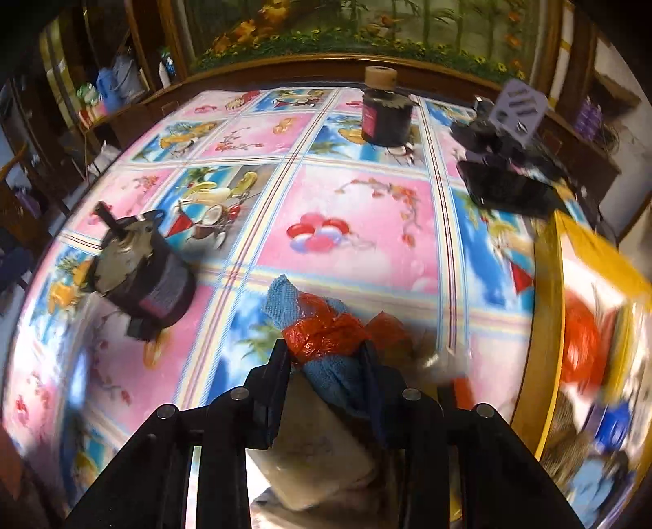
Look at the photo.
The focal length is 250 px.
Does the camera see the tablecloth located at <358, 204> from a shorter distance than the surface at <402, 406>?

no

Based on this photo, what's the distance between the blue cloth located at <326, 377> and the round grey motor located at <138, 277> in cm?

approx. 11.2 cm

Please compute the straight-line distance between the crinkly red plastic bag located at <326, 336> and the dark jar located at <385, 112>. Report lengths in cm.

approx. 23.4 cm

